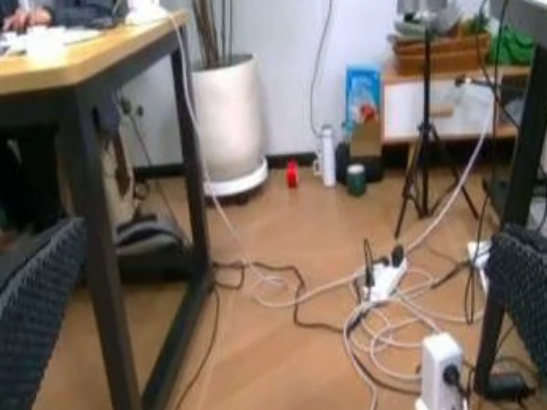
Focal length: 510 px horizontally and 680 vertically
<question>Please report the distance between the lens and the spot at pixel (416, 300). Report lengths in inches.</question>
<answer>About 65.2 inches.</answer>
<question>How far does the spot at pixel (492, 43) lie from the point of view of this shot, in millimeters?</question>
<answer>About 2294 millimeters.</answer>
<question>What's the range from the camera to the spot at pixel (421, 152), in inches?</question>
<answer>About 81.9 inches.</answer>
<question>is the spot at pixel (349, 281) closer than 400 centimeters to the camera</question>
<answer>Yep.</answer>
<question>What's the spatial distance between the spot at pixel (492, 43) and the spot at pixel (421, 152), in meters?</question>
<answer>About 0.562 meters.</answer>
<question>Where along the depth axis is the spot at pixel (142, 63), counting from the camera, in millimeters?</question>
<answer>About 1278 millimeters.</answer>
